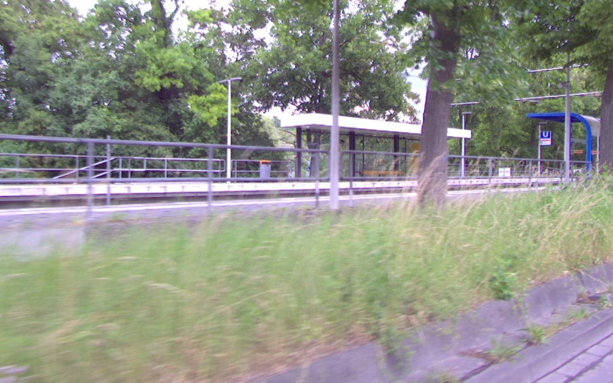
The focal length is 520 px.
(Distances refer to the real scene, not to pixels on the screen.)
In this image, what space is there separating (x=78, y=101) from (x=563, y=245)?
20.3m

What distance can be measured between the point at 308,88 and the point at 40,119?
44.4 ft

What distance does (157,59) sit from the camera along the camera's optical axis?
2290cm

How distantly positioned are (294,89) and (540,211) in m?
19.9

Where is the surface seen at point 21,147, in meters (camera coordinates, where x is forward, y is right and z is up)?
(21.24, -12.12, 1.78)

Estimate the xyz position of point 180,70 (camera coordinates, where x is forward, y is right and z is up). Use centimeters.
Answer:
(2318, -581, 533)

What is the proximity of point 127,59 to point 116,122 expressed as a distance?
2883 mm

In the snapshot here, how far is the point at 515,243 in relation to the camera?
5.76 m

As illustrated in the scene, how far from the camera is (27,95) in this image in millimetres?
22873

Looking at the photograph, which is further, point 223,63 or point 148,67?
point 223,63

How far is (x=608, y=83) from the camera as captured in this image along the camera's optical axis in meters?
13.7

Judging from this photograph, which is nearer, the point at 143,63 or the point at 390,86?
the point at 143,63

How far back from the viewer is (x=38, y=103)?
23302 mm

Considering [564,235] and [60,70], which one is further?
[60,70]

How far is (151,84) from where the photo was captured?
22.2 metres

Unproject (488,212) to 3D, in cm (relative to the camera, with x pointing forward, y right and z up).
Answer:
(713, 242, -27)

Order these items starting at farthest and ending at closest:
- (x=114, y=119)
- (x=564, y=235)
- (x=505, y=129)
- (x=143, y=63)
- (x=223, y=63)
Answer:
(x=505, y=129), (x=223, y=63), (x=143, y=63), (x=114, y=119), (x=564, y=235)

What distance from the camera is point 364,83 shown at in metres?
28.6

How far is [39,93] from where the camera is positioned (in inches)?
907

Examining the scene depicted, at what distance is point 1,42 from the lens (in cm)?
2531

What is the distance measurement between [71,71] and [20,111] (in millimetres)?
3098

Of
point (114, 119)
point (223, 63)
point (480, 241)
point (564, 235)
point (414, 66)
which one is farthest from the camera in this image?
point (223, 63)

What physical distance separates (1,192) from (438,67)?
1096 cm
